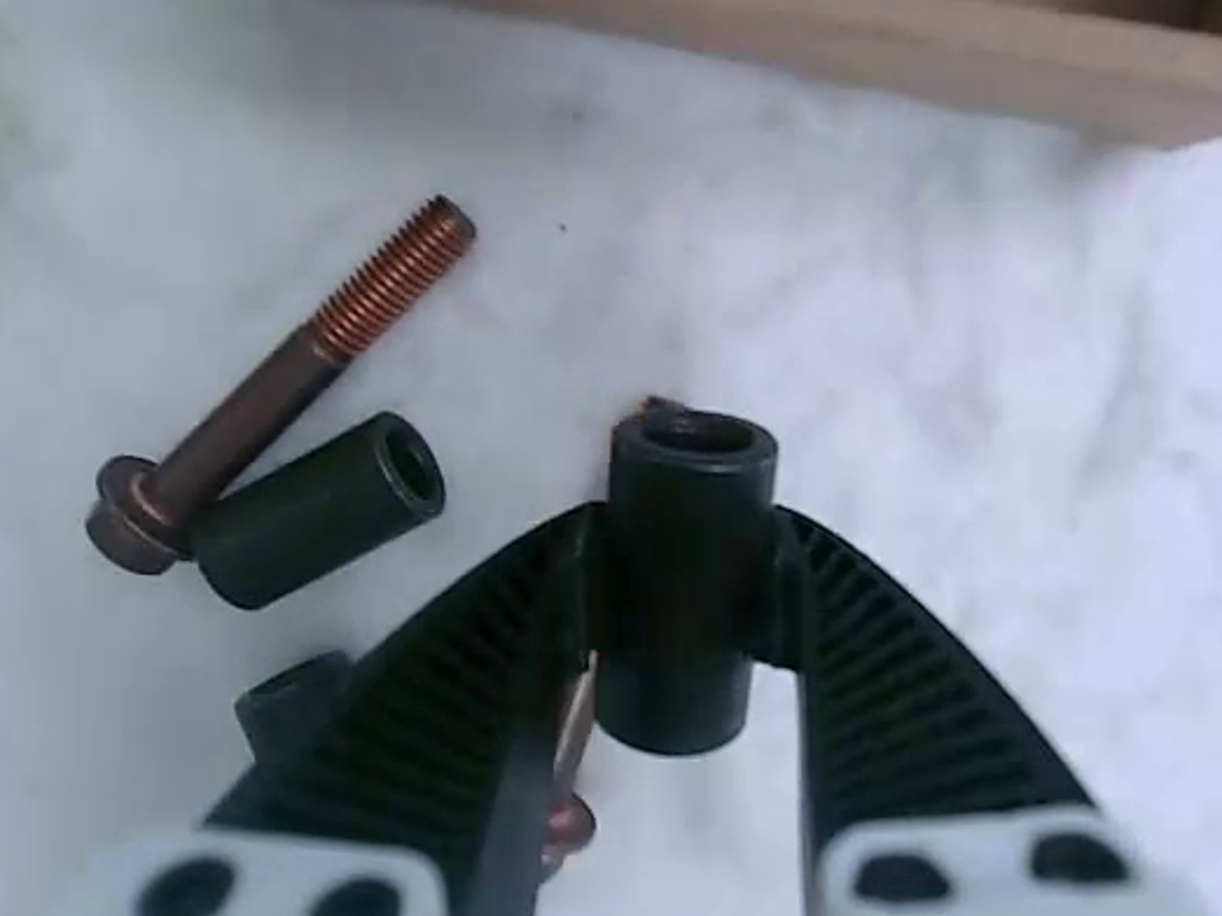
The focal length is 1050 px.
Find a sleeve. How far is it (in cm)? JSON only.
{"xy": [685, 625], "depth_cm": 12.0}
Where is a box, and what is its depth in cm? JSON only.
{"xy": [641, 5], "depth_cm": 12.5}
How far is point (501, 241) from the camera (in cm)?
16.3
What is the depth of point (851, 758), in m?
0.090
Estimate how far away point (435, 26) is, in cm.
16.0
